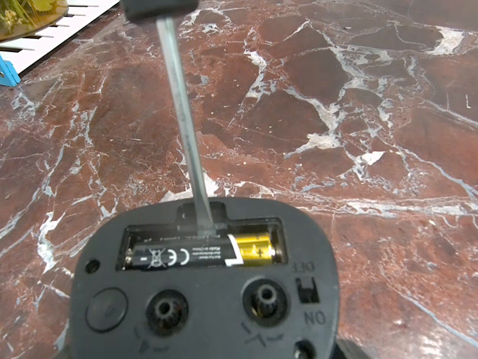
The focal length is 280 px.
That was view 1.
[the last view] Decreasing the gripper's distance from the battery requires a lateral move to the left.
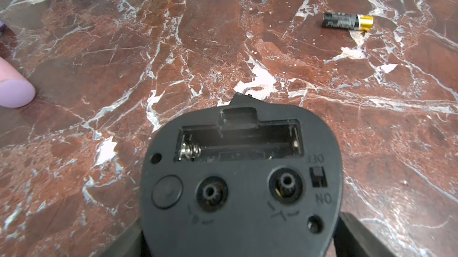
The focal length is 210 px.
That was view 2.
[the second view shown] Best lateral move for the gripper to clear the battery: left.
